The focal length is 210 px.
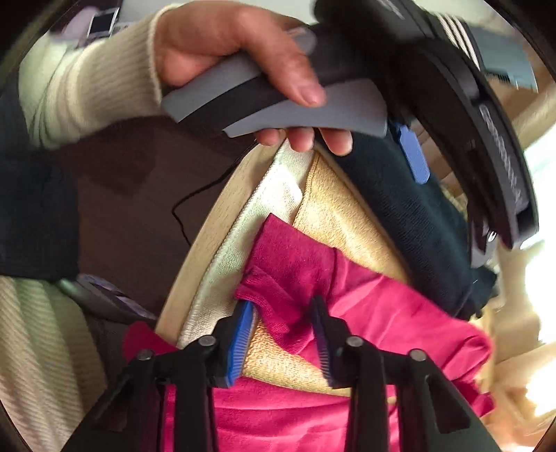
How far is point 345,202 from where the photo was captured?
0.192 m

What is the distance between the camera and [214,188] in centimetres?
100.0

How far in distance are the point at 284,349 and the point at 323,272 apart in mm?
58

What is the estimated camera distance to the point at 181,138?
1024mm

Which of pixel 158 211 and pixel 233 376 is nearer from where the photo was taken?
pixel 233 376

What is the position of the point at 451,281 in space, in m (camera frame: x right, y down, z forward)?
(0.183, 0.039, 0.173)

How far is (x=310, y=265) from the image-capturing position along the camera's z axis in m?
0.143

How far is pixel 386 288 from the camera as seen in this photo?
0.169 metres

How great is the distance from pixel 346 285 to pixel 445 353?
15.9cm

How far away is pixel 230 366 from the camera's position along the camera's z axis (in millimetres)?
71

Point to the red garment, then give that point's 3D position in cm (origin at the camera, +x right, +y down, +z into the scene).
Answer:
(365, 313), at (6.7, 5.4, 15.5)

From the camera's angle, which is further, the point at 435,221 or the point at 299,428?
the point at 435,221

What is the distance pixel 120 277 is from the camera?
738 millimetres

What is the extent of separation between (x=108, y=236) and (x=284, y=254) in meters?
1.011

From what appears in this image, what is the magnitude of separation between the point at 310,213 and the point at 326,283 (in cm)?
6.0

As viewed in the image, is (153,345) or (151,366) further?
(153,345)

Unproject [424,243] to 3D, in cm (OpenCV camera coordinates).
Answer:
(14.1, -0.2, 17.8)

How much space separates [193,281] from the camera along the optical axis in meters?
0.120
